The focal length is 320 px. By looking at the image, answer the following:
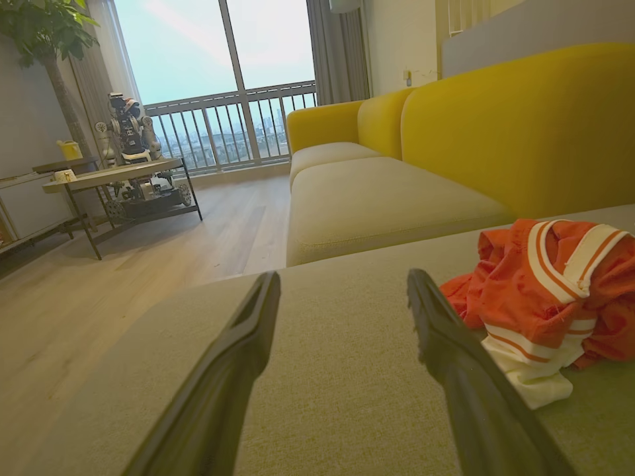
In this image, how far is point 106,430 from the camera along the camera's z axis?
0.29 m

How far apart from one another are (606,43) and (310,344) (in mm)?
877

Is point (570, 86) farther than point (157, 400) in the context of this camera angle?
Yes

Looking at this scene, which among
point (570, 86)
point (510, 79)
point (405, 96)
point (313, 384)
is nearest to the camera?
point (313, 384)

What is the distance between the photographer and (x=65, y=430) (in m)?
0.31

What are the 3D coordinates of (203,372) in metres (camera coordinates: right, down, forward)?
(-0.024, 0.029, 0.069)

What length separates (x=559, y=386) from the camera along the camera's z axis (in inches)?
8.67

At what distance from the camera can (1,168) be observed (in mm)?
2365

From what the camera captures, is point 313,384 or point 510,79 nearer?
point 313,384

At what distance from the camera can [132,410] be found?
30.5 cm

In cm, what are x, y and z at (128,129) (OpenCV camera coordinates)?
(-149.7, -85.9, 267.7)

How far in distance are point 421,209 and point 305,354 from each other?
0.55m

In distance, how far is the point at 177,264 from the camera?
5.575 ft

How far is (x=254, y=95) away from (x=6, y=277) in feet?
9.59

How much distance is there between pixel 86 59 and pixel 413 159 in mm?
3566

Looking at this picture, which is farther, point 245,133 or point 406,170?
point 245,133

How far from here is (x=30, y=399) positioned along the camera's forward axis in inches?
35.50

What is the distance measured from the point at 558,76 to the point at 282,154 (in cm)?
365.1

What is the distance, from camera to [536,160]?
703mm

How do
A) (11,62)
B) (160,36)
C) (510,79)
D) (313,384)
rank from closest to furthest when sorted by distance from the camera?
(313,384) → (510,79) → (11,62) → (160,36)

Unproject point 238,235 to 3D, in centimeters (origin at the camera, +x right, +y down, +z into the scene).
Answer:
(-47.3, -1.6, 198.9)

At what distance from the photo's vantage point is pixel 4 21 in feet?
8.14

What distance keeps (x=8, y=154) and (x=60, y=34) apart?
3.596ft
